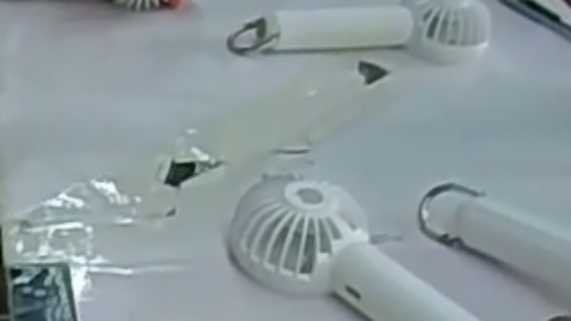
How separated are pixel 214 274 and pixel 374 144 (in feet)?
0.496

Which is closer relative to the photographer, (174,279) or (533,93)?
(174,279)

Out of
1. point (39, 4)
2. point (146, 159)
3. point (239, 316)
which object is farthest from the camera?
point (39, 4)

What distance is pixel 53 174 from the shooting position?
0.518 metres

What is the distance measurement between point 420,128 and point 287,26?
10.6 centimetres

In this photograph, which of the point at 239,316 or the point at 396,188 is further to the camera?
the point at 396,188

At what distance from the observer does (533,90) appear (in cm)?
68.1

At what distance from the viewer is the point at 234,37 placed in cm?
66.8

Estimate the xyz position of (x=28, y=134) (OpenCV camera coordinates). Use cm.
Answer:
(-12.8, -1.3, 55.4)

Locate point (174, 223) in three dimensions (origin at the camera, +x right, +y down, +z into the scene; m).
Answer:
(-0.050, 0.029, 0.510)

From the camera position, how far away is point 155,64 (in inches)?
24.76

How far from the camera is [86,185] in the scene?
51.5cm

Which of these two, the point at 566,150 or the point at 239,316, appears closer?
the point at 239,316

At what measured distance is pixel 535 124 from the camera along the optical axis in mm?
646

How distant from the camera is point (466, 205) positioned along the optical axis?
532mm

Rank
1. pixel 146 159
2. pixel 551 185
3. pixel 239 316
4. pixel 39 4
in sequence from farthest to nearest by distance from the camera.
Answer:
pixel 39 4
pixel 551 185
pixel 146 159
pixel 239 316

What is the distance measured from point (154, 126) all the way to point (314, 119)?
3.55 inches

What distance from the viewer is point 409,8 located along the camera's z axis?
2.294 ft

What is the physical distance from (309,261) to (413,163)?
5.44 inches

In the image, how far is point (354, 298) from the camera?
466 mm

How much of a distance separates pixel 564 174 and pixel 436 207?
10.9 centimetres

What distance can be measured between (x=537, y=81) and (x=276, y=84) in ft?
0.536

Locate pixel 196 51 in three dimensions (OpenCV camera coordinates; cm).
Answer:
(-5.2, -6.3, 65.2)
